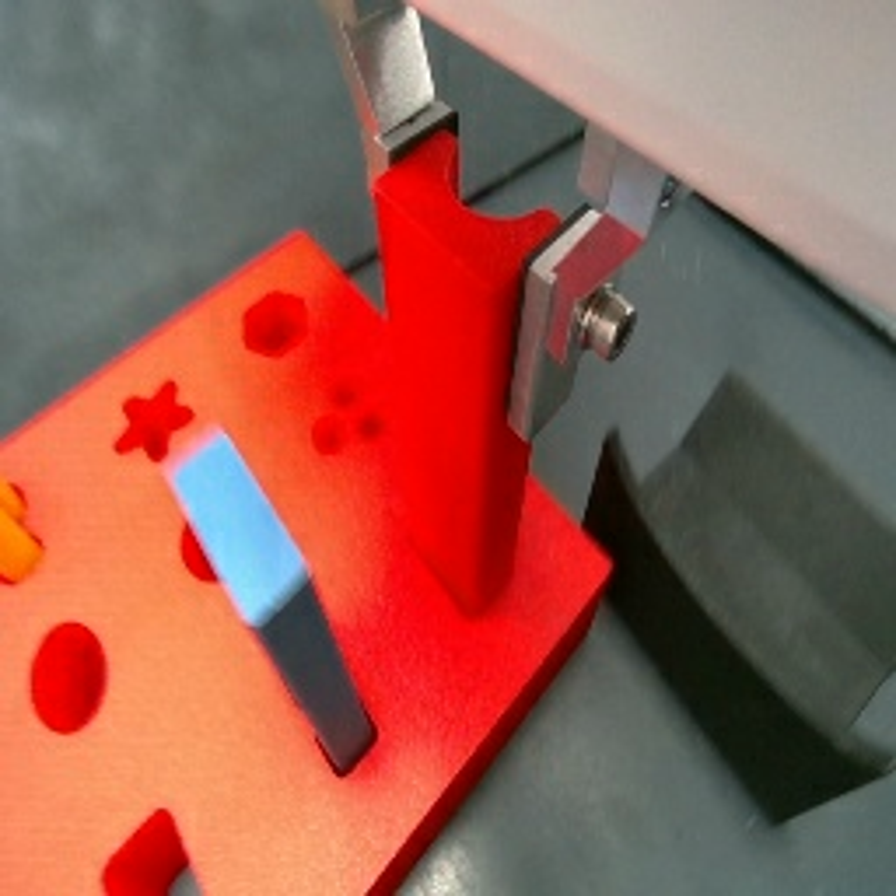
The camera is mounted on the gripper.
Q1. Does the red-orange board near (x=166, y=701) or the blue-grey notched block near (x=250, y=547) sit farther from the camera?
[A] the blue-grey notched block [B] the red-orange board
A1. B

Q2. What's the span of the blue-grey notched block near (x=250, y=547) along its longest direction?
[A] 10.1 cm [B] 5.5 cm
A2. A

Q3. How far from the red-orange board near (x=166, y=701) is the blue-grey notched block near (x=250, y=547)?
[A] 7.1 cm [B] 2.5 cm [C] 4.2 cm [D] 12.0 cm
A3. D

